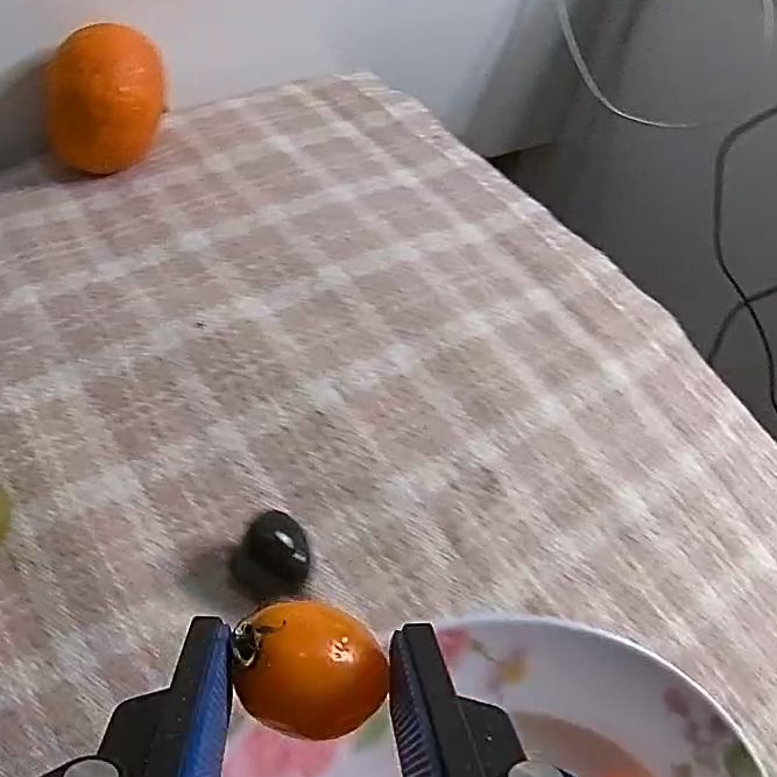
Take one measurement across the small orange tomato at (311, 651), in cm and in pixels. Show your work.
Actual span ≈ 2.4 cm
Endpoints: (311, 600), (311, 741)
Span in the image = 741 - 600 = 141 px
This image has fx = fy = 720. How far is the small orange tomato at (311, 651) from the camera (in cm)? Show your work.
Depth = focal length · actual span / span in the image = 720 · 2.4 / 141 = 12.3 cm
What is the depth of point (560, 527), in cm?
23.8
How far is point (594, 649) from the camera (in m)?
0.182
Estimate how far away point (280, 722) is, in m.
0.115
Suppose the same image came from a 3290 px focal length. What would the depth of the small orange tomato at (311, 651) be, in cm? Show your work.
Depth = focal length · actual span / span in the image = 3290 · 2.4 / 141 = 56.0 cm
